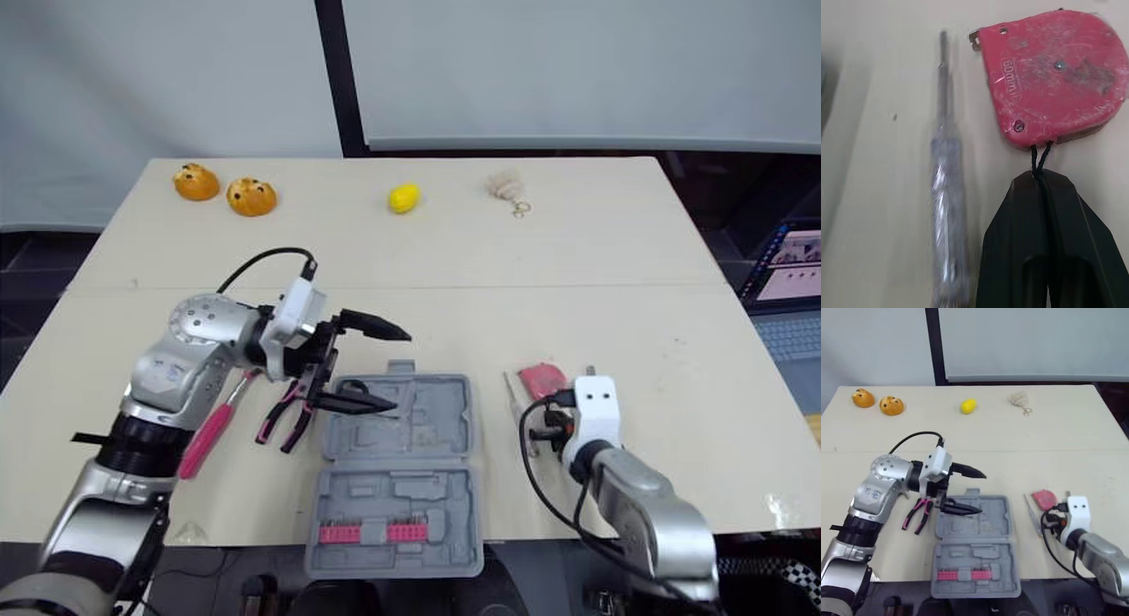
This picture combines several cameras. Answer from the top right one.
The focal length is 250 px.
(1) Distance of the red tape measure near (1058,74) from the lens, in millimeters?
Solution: Roughly 103mm from the viewpoint.
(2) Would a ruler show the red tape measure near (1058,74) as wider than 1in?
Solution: Yes.
